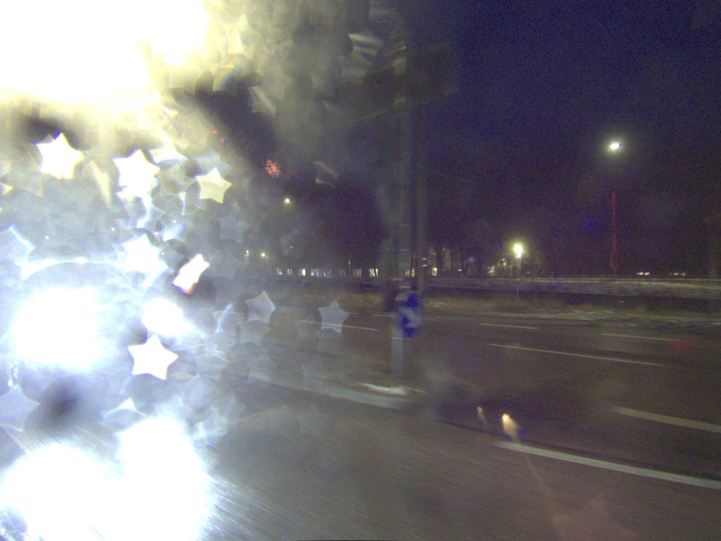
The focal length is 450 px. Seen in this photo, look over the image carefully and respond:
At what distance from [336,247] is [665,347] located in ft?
209

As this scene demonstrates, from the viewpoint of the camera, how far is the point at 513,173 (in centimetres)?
5295

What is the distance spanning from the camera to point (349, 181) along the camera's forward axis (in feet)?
218

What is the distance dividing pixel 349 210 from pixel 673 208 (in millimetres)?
39394

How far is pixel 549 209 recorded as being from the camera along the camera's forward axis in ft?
171

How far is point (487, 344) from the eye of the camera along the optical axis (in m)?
9.43

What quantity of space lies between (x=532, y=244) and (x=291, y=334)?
43.9m

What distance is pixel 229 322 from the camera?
44.2ft

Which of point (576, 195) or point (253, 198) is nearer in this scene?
point (576, 195)

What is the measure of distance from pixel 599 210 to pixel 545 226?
1508cm

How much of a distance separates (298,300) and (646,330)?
42.2ft

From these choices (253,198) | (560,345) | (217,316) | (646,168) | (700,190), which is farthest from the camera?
(253,198)

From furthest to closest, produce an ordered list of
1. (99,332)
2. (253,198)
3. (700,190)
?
(253,198)
(700,190)
(99,332)

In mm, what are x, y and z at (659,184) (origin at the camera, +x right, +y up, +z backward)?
(31398, 8804, -48024)

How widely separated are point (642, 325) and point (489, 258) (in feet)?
132

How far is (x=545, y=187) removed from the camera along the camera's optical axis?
152 ft

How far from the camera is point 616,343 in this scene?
9.54m

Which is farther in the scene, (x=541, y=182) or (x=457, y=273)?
(x=457, y=273)

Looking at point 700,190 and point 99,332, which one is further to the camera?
point 700,190

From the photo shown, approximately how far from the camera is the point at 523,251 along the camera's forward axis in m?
50.0

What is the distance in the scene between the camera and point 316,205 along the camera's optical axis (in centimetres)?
6625

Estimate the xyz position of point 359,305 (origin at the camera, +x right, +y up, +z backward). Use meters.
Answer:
(-0.06, -1.30, -17.28)

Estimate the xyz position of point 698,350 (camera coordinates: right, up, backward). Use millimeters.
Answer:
(6340, -1460, -8620)
